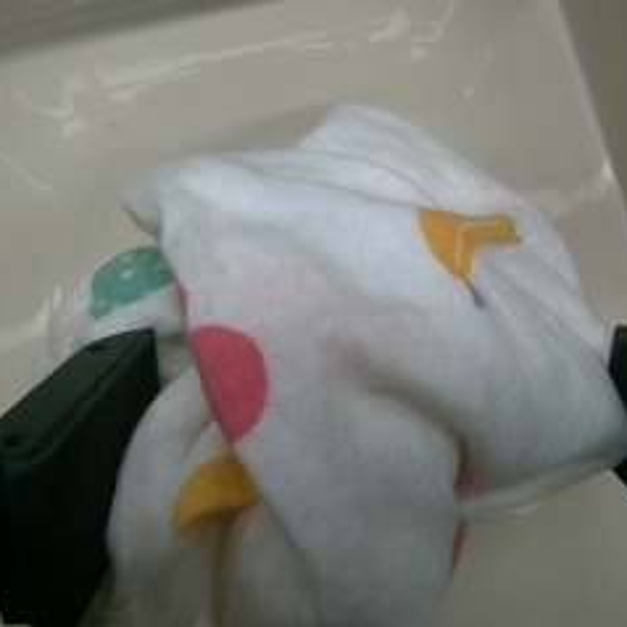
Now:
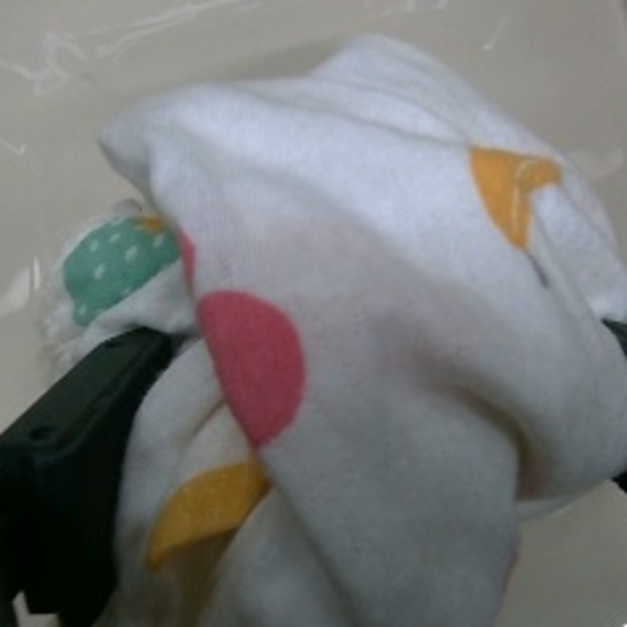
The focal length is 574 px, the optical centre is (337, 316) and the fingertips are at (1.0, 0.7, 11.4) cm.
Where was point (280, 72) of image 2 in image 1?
[273, 140]
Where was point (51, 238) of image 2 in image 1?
[71, 269]
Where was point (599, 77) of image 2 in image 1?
[560, 126]
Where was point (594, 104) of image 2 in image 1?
[555, 149]
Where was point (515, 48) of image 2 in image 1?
[486, 99]
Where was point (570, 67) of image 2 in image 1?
[534, 116]
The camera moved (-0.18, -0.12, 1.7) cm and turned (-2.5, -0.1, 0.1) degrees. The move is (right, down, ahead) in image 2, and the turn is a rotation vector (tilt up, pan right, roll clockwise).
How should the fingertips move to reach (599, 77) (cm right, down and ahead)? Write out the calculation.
In image 1: (560, 126)
Lens distortion: small
Without the rotation = (560, 126) rotated by (2.5, 0.1, -0.1) degrees = (564, 97)
Shift in x = 564 − 599 = -35 px
Pixels from centre = 564 − 337 = 227 px
Depth = (focal length × move right − pixels from centre × move ahead) ÷ shift = (574 × (-0.18) − 227 × 1.7) ÷ (-35) = (-103.32 − 385.9) ÷ (-35) = -489.22 ÷ (-35) = 14.0 cm
Right of the camera = (x − centre x) × depth ÷ focal length = (599 − 337) × 14.0 ÷ 574 = 6.4 cm
Down from the camera = (y − centre y) × depth ÷ focal length = (77 − 316) × 14.0 ÷ 574 = -5.8 cm
From the fingertips = (right, down, depth) − fingertips = (6.4, -5.8, 14.0) − (1.0, 0.7, 11.4) = (5.4, -6.5, 2.6) cm
Between the fingers? no
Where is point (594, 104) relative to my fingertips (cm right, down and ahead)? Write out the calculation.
In image 1: (555, 149)
Lens distortion: small
Without the rotation = (555, 149) rotated by (2.5, 0.1, -0.1) degrees = (559, 121)
Shift in x = 559 − 594 = -35 px
Pixels from centre = 559 − 337 = 222 px
Depth = (focal length × move right − pixels from centre × move ahead) ÷ shift = (574 × (-0.18) − 222 × 1.7) ÷ (-35) = (-103.32 − 377.4) ÷ (-35) = -480.72 ÷ (-35) = 13.7 cm
Right of the camera = (x − centre x) × depth ÷ focal length = (594 − 337) × 13.7 ÷ 574 = 6.1 cm
Down from the camera = (y − centre y) × depth ÷ focal length = (104 − 316) × 13.7 ÷ 574 = -5.1 cm
From the fingertips = (right, down, depth) − fingertips = (6.1, -5.1, 13.7) − (1.0, 0.7, 11.4) = (5.1, -5.8, 2.3) cm
Between the fingers? no
